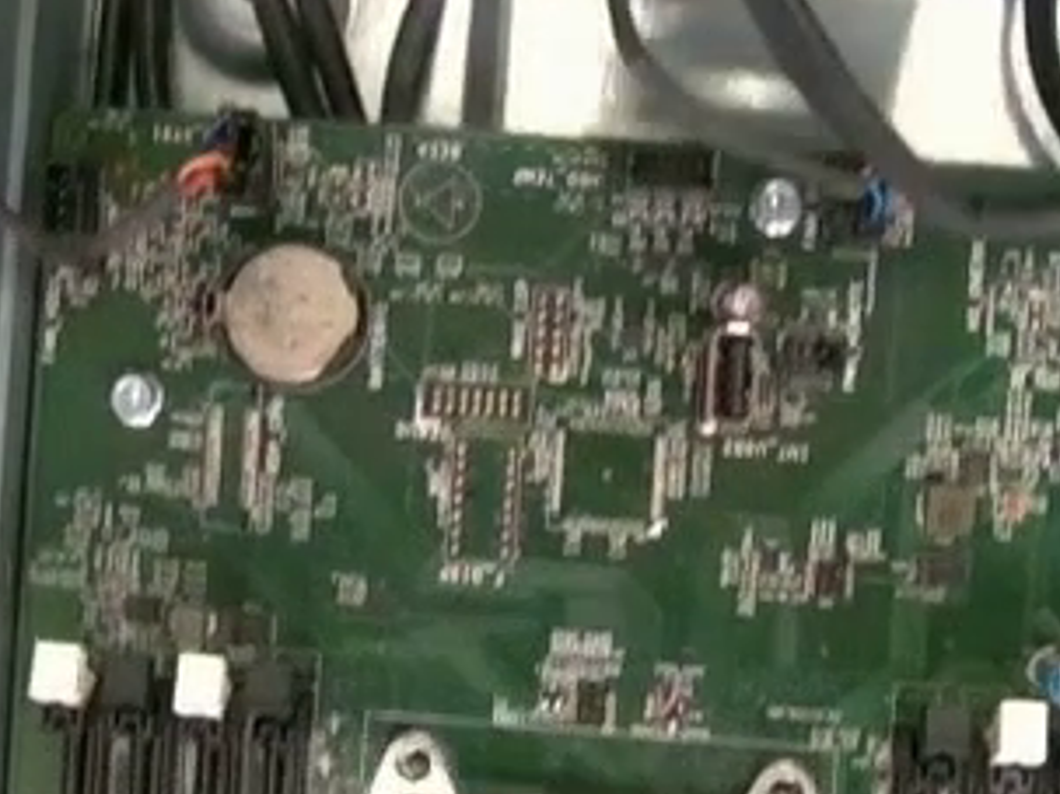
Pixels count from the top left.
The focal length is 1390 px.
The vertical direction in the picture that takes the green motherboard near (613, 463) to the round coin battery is up.
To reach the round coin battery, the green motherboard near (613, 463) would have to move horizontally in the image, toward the left.
